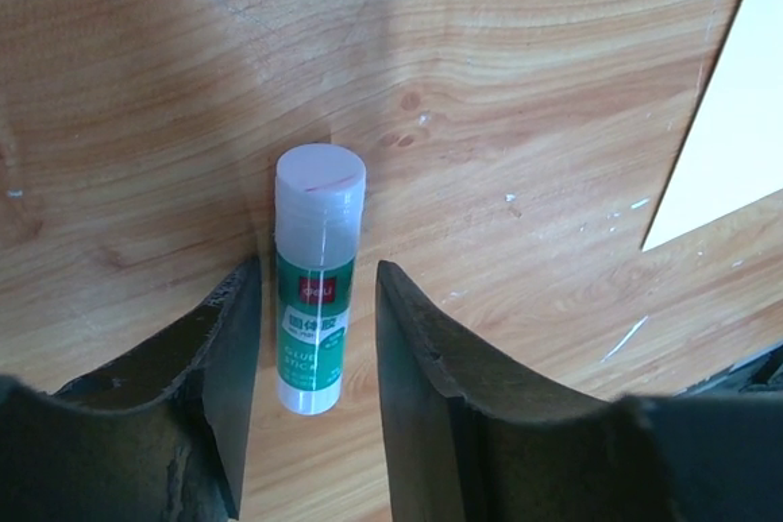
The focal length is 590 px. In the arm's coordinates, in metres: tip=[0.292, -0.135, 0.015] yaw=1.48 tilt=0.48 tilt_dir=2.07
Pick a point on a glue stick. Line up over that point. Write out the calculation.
Glue stick: pixel (319, 201)
Spot straight below the gripper: (318, 272)
Offset right in the picture ≈ -0.005 m
Offset up in the picture ≈ 0.029 m
Picture right, in the arm's axes = (cos(yaw), sin(yaw)) = (cos(1.48), sin(1.48)) = (0.091, 0.996)
Picture up, in the arm's axes = (-sin(yaw), cos(yaw)) = (-0.996, 0.091)
Move = offset right × picture right + offset up × picture up = -0.005 × (0.091, 0.996) + 0.029 × (-0.996, 0.091) = (-0.029, -0.002) m
Goal = tip + move = (0.292, -0.135) + (-0.029, -0.002) = (0.263, -0.137) m
Length of the move = √((-0.029)² + (-0.002)²) = 0.029 m
Lined up before moving (within 0.02 m)? 0.029 ≥ 0.02, so no
